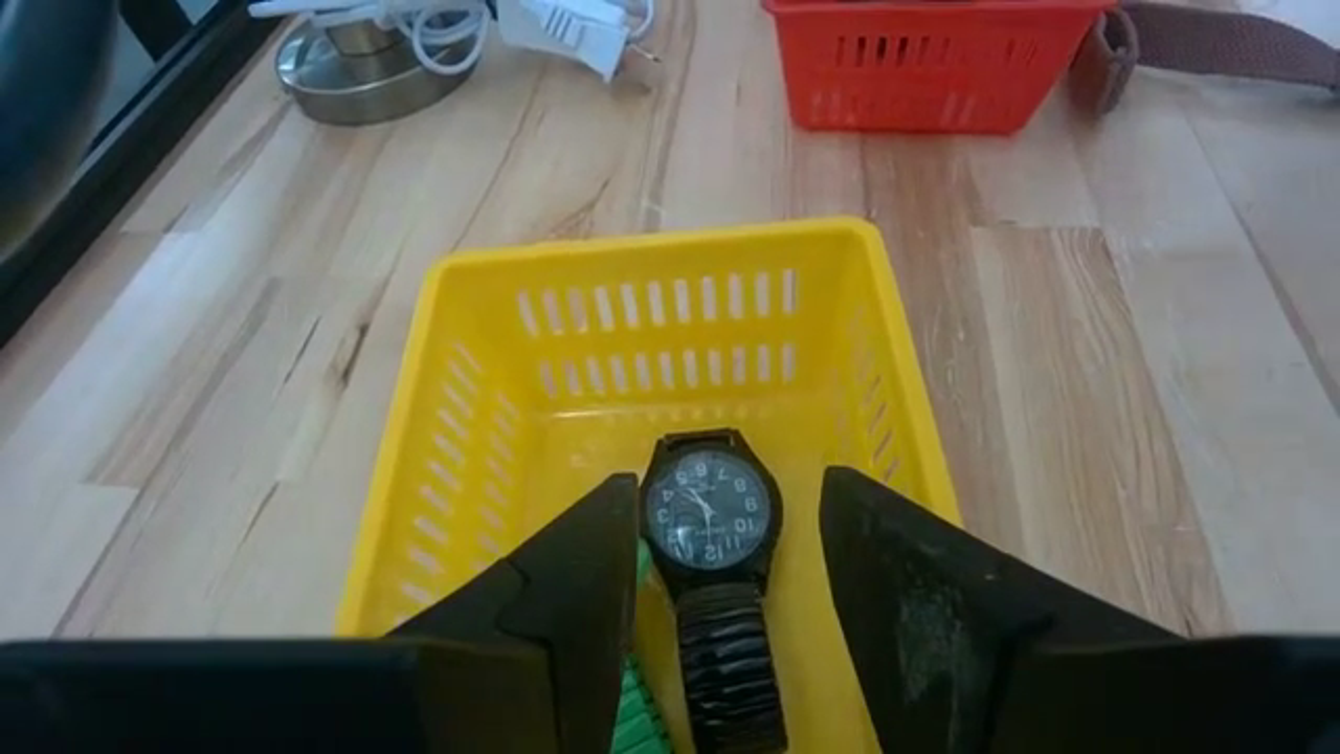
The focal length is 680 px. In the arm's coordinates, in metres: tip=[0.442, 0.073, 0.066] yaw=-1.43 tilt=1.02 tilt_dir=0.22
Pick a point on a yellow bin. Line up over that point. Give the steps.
Yellow bin: at (597, 344)
Spot straight below the gripper: (751, 611)
Offset right in the image ≈ -0.038 m
Offset up in the image ≈ 0.074 m
Image right, in the arm's axes = (cos(yaw), sin(yaw)) = (cos(-1.43), sin(-1.43)) = (0.140, -0.990)
Image up, in the arm's axes = (-sin(yaw), cos(yaw)) = (0.990, 0.140)
Move = offset right × image right + offset up × image up = -0.038 × (0.140, -0.990) + 0.074 × (0.990, 0.140) = (0.068, 0.048) m
Goal = tip + move = (0.442, 0.073) + (0.068, 0.048) = (0.510, 0.121) m
Length of the move = √(0.068² + 0.048²) = 0.083 m
Already lined up (within 0.02 m)? 0.083 ≥ 0.02, so no
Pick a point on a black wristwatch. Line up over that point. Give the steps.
Black wristwatch: at (708, 489)
Spot straight below the gripper: (751, 611)
Offset right in the image ≈ -0.009 m
Offset up in the image ≈ 0.032 m
Image right, in the arm's axes = (cos(yaw), sin(yaw)) = (cos(-1.43), sin(-1.43)) = (0.140, -0.990)
Image up, in the arm's axes = (-sin(yaw), cos(yaw)) = (0.990, 0.140)
Move = offset right × image right + offset up × image up = -0.009 × (0.140, -0.990) + 0.032 × (0.990, 0.140) = (0.030, 0.013) m
Goal = tip + move = (0.442, 0.073) + (0.030, 0.013) = (0.472, 0.086) m
Length of the move = √(0.030² + 0.013²) = 0.033 m
Already lined up (within 0.02 m)? 0.033 ≥ 0.02, so no
